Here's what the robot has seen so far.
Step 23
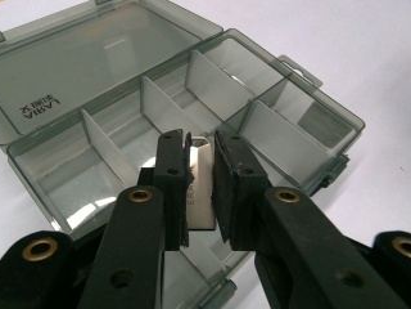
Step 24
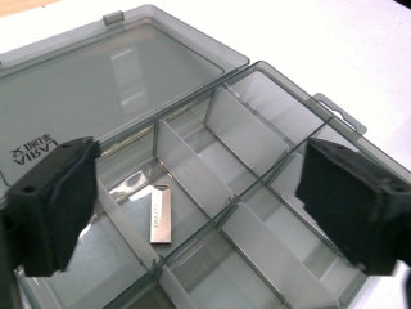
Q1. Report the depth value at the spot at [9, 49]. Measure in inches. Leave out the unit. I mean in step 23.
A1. 8.9

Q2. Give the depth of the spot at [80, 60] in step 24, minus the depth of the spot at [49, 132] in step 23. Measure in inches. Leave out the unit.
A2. 2.3

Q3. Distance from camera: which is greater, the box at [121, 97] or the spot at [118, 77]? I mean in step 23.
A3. spot at [118, 77]

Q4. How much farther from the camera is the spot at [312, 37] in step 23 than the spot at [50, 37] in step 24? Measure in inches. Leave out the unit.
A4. 3.7

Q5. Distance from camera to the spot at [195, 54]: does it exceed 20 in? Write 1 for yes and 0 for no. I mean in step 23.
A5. 0

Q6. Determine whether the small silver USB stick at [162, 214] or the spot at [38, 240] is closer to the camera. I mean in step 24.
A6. spot at [38, 240]

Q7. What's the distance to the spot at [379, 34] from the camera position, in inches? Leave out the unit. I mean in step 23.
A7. 13.7

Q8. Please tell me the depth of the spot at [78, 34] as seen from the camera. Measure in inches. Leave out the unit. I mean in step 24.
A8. 9.3

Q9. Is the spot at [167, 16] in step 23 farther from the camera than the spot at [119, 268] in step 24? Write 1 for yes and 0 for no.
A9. 1

